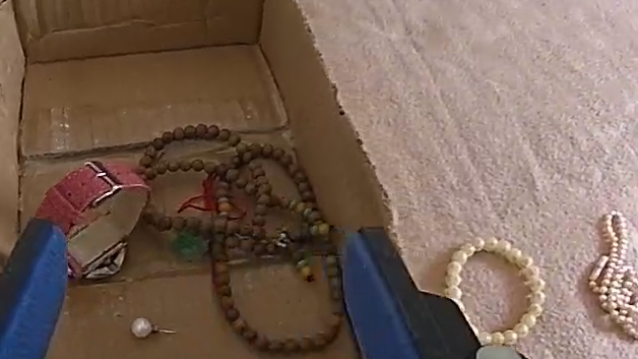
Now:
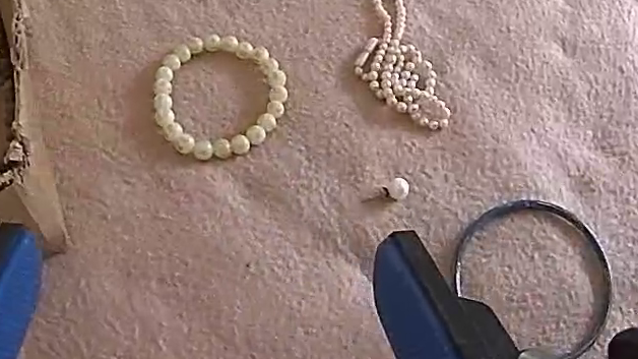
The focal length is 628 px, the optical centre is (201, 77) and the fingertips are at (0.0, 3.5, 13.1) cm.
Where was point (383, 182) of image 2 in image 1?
out of view
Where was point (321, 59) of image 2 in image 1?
[566, 270]
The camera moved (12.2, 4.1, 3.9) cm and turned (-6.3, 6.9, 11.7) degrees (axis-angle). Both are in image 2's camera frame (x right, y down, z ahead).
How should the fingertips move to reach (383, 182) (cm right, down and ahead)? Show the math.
In image 1: out of view, so can't triangulate
Depth ≈ 24.0 cm
Right of the camera ≈ 7.2 cm
Down from the camera ≈ 4.2 cm
From the fingertips = (right, down, depth) - fingertips = (7.2, 4.2, 24.0) - (0.0, 3.5, 13.1) = (7.2, 0.7, 10.9) cm
Between the fingers? no
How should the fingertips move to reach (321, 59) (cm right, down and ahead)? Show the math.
In image 1: (566, 270)
Lens distortion: too large to triangulate
Depth ≈ 27.8 cm
Right of the camera = (x - centre x) · depth / focal length = (321 - 201) · 27.8 / 628 = 5.3 cm
Down from the camera = (y - centre y) · depth / focal length = (59 - 77) · 27.8 / 628 = -0.8 cm
From the fingertips = (right, down, depth) - fingertips = (5.3, -0.8, 27.8) - (0.0, 3.5, 13.1) = (5.3, -4.3, 14.7) cm
Between the fingers? no
